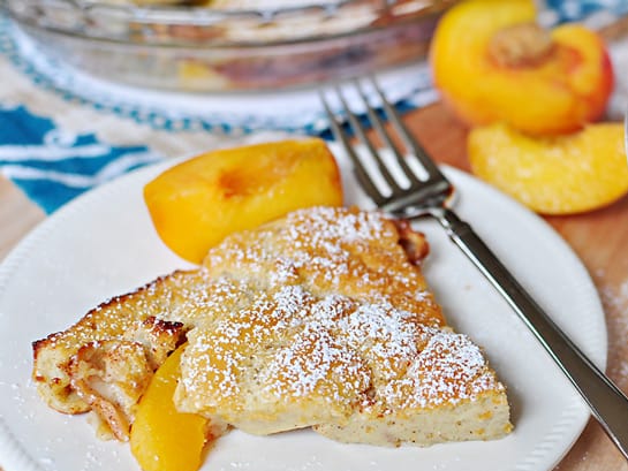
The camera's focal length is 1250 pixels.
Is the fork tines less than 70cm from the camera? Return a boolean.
True

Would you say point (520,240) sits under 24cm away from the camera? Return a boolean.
False

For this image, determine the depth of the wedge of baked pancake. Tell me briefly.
33.3cm, roughly.

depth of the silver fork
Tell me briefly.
Close to 35.2cm.

